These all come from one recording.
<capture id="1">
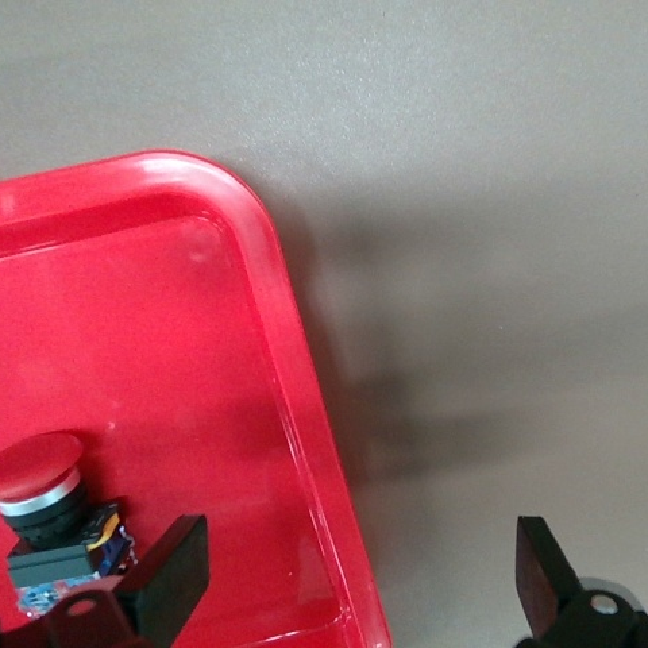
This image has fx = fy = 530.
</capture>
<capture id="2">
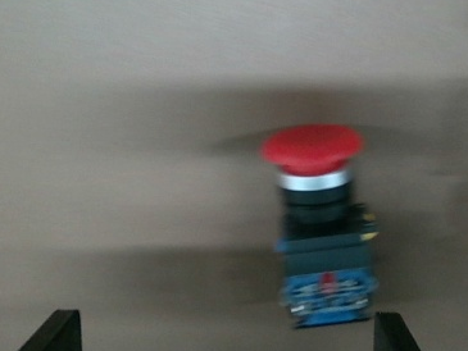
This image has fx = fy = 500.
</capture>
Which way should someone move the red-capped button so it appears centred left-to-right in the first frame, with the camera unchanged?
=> Right
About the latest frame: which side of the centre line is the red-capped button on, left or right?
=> Right
